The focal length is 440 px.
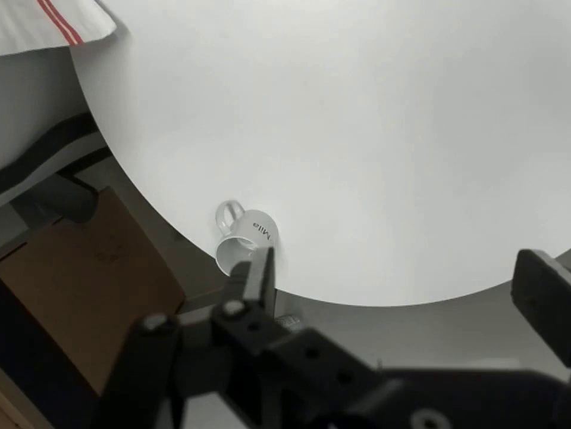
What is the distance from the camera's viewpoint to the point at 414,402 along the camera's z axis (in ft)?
0.24

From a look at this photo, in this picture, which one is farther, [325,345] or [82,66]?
[82,66]

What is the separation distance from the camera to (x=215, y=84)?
0.66 meters

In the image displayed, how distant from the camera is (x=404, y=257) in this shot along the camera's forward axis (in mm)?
731

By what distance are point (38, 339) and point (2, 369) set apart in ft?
0.38

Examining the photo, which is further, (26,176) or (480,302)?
(480,302)

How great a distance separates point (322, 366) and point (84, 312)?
4.848ft

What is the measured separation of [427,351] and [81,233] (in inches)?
45.50

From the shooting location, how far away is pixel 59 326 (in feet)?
4.29

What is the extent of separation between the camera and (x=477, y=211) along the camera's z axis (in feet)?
2.19

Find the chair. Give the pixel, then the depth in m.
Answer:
(0, 107), 0.601 m

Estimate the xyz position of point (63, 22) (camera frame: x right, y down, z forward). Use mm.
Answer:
(-296, -256, 603)

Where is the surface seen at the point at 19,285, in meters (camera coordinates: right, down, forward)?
(-0.734, 0.195, 1.251)

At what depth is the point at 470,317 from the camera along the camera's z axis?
3.382ft

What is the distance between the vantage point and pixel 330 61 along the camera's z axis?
0.61 metres

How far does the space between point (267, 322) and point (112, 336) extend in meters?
1.50

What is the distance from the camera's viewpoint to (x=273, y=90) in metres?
0.65

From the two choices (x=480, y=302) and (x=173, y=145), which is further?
(x=480, y=302)
